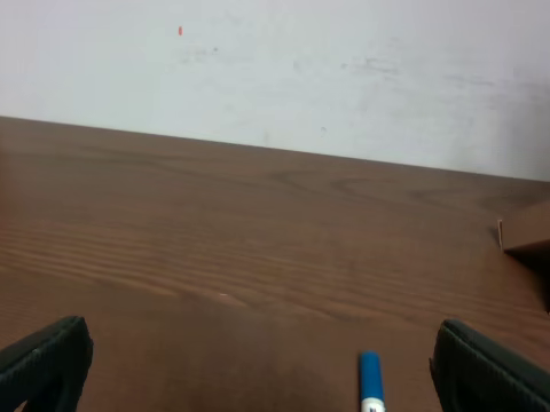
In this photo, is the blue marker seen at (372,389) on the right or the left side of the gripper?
right
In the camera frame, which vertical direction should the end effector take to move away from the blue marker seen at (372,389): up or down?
up
